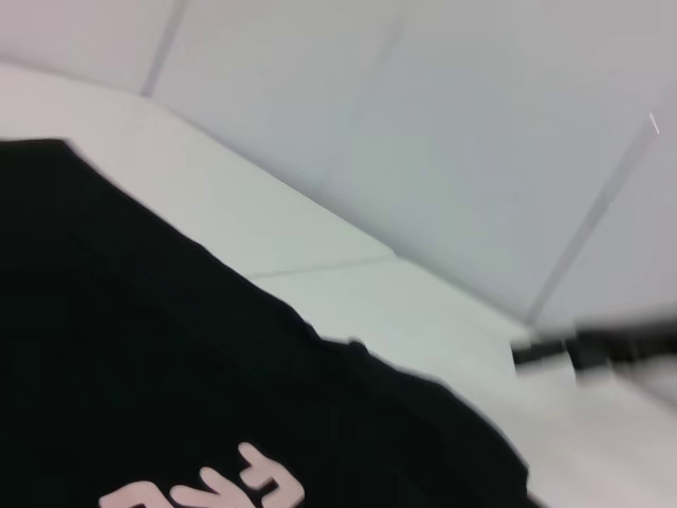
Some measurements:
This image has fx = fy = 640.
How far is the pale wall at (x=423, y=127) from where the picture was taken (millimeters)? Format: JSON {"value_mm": 872}
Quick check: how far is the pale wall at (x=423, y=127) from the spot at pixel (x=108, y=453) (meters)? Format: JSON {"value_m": 0.666}
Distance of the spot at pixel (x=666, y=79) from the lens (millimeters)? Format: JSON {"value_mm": 731}
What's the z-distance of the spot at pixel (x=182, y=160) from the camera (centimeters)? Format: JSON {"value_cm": 84.1}
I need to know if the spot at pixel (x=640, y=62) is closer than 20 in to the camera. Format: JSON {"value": false}
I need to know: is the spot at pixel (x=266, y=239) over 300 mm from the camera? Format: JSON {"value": true}
